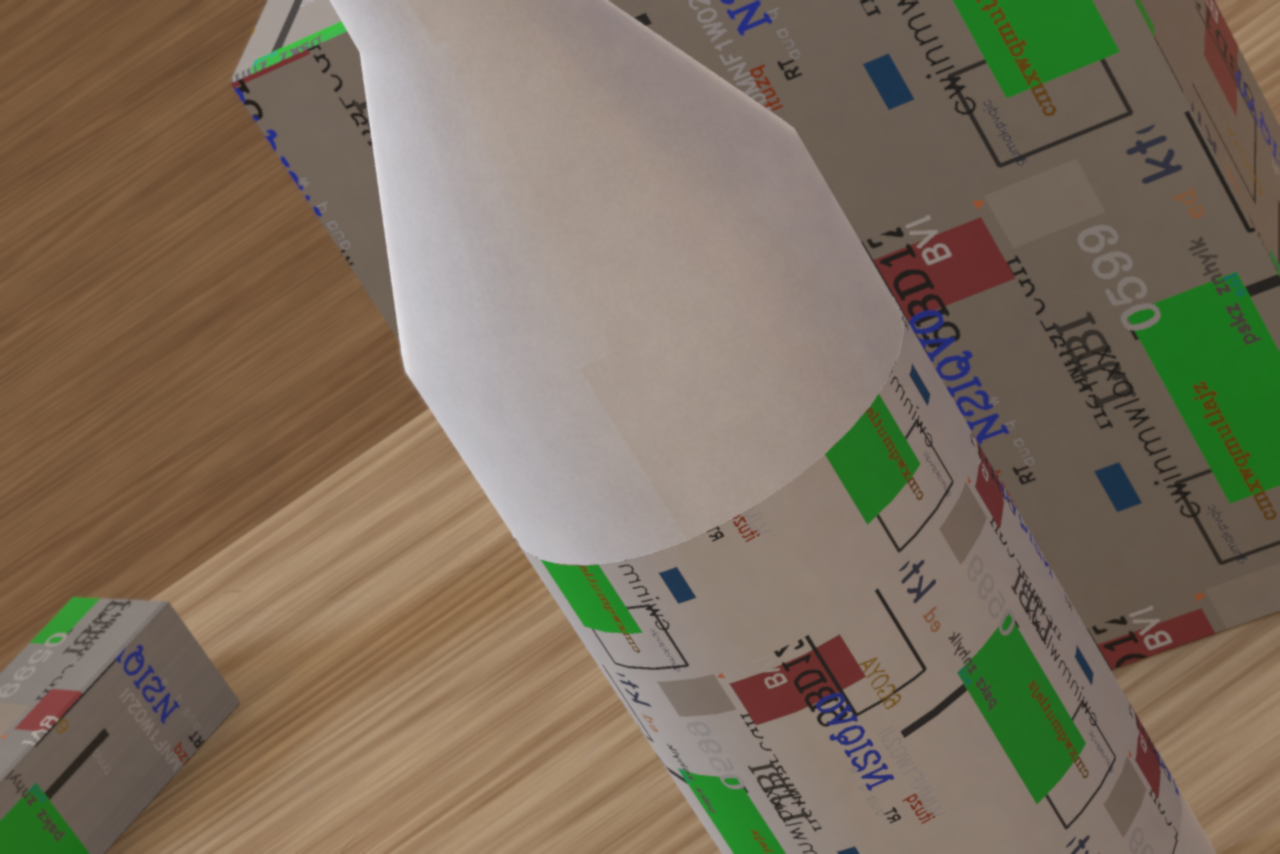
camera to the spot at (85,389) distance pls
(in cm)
About 300.4 centimeters.
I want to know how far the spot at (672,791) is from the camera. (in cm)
About 87.1 centimeters.
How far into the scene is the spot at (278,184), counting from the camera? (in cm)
About 314.8 centimeters.
